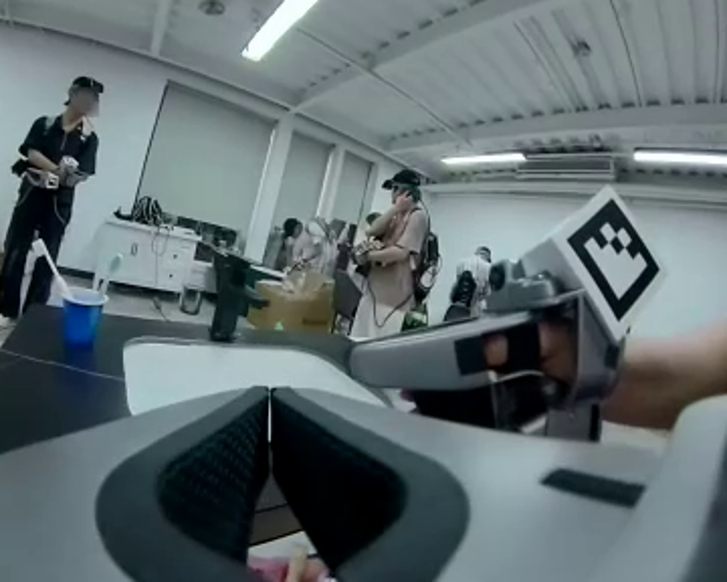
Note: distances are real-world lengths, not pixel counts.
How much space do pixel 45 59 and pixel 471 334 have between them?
4.295m

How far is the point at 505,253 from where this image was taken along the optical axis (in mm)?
4785

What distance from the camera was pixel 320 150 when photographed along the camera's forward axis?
432.5 cm

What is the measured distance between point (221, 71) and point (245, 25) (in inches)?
34.87

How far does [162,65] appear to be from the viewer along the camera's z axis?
245.9 cm

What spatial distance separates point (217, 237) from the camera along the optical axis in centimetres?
365.4

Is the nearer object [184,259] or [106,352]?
[106,352]

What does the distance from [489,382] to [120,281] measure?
333.6 centimetres

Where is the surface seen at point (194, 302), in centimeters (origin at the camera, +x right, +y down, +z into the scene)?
(-174.9, 16.5, 290.4)

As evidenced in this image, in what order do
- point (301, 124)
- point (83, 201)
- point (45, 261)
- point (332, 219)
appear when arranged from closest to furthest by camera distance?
point (45, 261)
point (83, 201)
point (301, 124)
point (332, 219)

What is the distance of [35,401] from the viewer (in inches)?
8.19

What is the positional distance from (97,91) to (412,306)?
255.4 cm

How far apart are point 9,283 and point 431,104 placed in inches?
173.12

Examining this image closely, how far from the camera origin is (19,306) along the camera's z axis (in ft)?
3.925

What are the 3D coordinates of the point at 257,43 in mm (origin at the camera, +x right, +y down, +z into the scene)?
(-754, -2072, 1940)

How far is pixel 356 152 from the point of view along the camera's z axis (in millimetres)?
4657

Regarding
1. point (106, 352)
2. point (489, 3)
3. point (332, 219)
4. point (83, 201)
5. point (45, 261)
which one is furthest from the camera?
point (332, 219)

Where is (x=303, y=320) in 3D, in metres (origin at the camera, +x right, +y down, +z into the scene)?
(-0.597, 0.310, 3.139)

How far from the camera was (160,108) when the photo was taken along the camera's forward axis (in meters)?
2.651

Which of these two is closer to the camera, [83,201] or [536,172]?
[83,201]

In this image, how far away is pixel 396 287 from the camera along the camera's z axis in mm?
2097

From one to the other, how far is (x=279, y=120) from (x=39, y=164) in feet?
10.704

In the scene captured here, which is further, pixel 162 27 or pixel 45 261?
pixel 162 27
